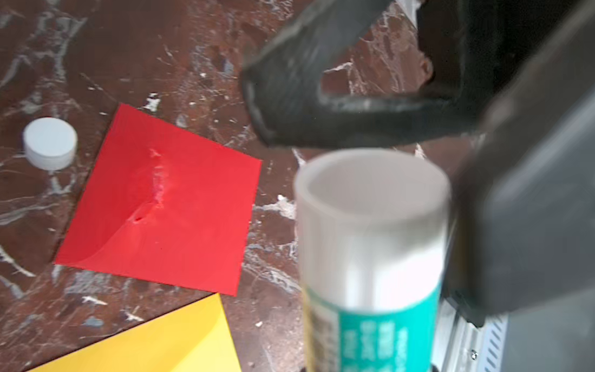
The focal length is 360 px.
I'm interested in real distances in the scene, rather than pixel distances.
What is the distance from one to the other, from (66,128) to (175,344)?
14.3 centimetres

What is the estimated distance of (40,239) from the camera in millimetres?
248

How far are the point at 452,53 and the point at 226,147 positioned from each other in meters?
0.250

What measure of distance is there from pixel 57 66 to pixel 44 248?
11.7 cm

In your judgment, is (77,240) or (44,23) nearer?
(77,240)

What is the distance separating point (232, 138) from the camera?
330mm

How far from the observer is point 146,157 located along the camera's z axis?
0.286m

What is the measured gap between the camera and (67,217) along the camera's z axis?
0.258 meters

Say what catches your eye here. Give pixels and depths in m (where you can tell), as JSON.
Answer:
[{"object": "red envelope", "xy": [167, 203], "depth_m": 0.284}, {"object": "glue stick", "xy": [370, 304]}]

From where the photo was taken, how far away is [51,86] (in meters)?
0.278

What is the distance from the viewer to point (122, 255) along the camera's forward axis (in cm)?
26.1

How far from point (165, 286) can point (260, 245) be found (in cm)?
7.3

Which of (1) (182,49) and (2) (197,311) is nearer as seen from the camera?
(2) (197,311)

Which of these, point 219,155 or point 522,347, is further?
point 522,347

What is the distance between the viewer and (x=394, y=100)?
8.5 centimetres

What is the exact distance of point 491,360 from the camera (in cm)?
39.5

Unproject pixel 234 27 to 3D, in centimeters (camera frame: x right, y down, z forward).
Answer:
(-5.7, -14.3, 36.9)

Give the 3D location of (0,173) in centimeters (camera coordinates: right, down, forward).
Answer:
(-16.7, -0.7, 25.0)
